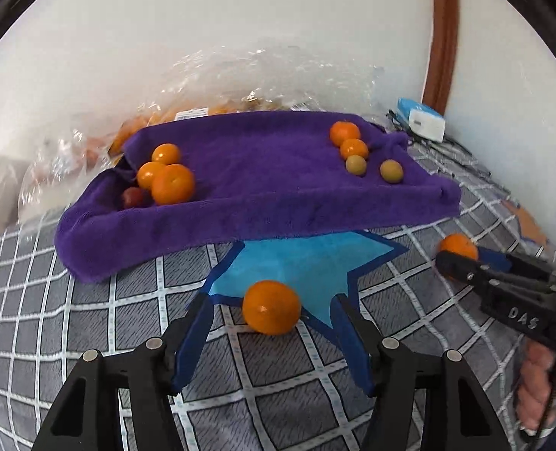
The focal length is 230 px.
From the viewpoint of this photo, the dark red fruit at column 134, row 197 is 181mm away.
Along the optical axis, the spot at column 121, row 278 is offset behind the smaller orange at column 271, row 307 by 29mm.
The spot at column 225, row 234 sits 165mm from the camera.
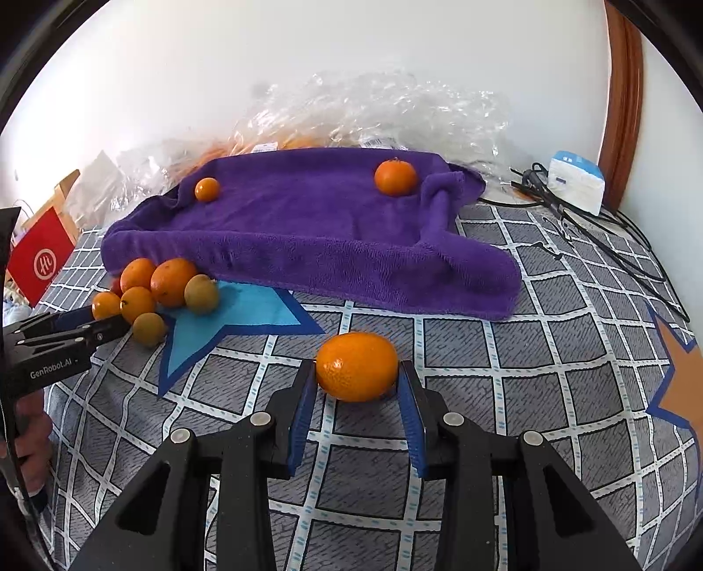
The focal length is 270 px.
From the viewpoint of this photo, the small orange at column 357, row 367 is 104mm away.
Along the optical axis, the spot at column 380, row 153 is offset behind the spot at column 576, row 356 by 163mm.
The spot at column 478, row 267 sits 142mm from the camera.
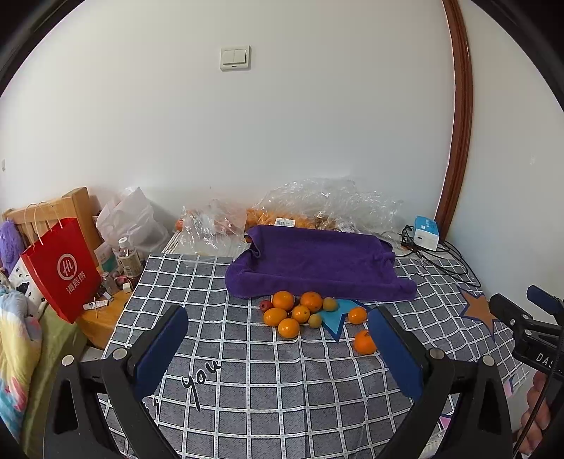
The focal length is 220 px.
From the viewpoint of this photo, the spot at column 99, row 226 is 471mm away.
Along the optical axis, the purple towel at column 317, row 261 is offset behind the spot at column 187, row 399 by 281mm.
The spot at column 146, row 83 sits 456mm from the camera.
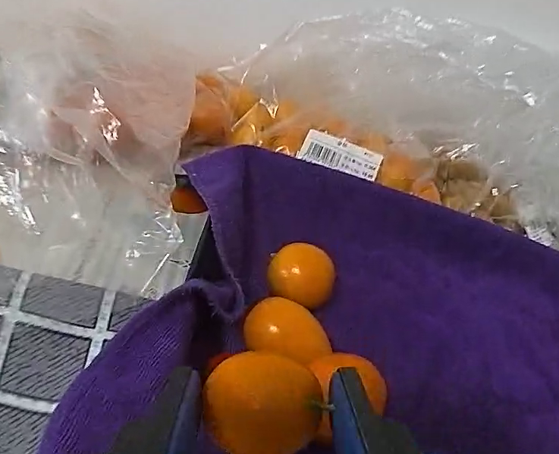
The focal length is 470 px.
From the viewpoint of this photo, the orange kumquat at column 261, row 407 is 109mm away.
The spot at column 224, row 163 sits 267mm from the camera.
